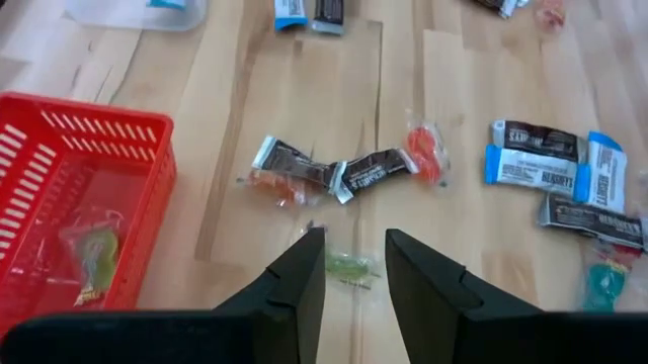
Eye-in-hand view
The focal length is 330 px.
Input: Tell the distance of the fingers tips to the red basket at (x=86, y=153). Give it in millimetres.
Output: 240 mm in a straight line.
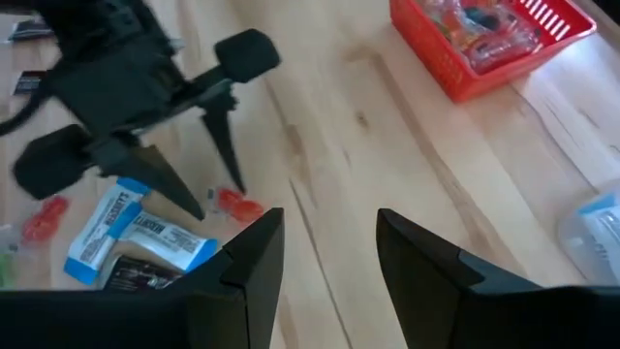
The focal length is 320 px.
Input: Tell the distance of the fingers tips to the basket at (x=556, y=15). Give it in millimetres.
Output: 297 mm in a straight line.
